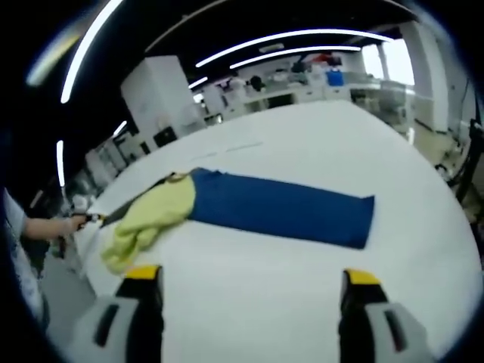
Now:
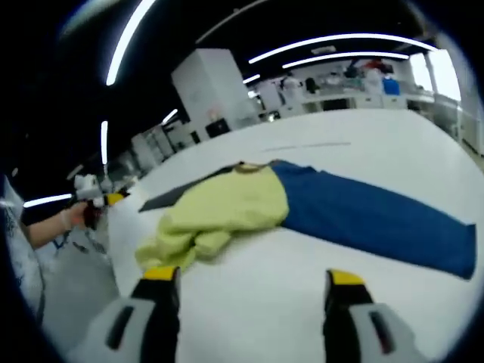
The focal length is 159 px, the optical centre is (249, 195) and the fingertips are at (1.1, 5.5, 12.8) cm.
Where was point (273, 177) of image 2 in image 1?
[190, 183]
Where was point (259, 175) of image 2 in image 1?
[182, 182]
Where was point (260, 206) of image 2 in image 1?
[173, 207]
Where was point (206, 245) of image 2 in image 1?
[143, 239]
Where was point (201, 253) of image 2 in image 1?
[141, 245]
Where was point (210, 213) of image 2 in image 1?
[146, 217]
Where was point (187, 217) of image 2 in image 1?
[132, 222]
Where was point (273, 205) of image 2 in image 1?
[181, 205]
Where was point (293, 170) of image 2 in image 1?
[206, 175]
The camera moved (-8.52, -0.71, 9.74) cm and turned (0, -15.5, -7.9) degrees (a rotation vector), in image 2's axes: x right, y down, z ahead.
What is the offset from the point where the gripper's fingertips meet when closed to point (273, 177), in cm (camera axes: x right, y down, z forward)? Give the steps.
In image 1: (190, 183)
Lens distortion: too large to triangulate
Depth ≈ 32.7 cm
Right of the camera = (x − centre x) × depth / focal length = (273 − 249) × 32.7 / 159 = 4.9 cm
Down from the camera = (y − centre y) × depth / focal length = (177 − 195) × 32.7 / 159 = -3.7 cm
Offset = (right, down, depth) − fingertips = (4.9, -3.7, 32.7) − (1.1, 5.5, 12.8) = (3.8, -9.2, 19.9) cm
Is that point where the fingertips would close? no
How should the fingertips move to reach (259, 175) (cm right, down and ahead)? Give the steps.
In image 1: (182, 182)
Lens distortion: too large to triangulate
Depth ≈ 35.8 cm
Right of the camera = (x − centre x) × depth / focal length = (259 − 249) × 35.8 / 159 = 2.3 cm
Down from the camera = (y − centre y) × depth / focal length = (175 − 195) × 35.8 / 159 = -4.5 cm
Offset = (right, down, depth) − fingertips = (2.3, -4.5, 35.8) − (1.1, 5.5, 12.8) = (1.2, -10.0, 23.0) cm
Is that point where the fingertips would close? no
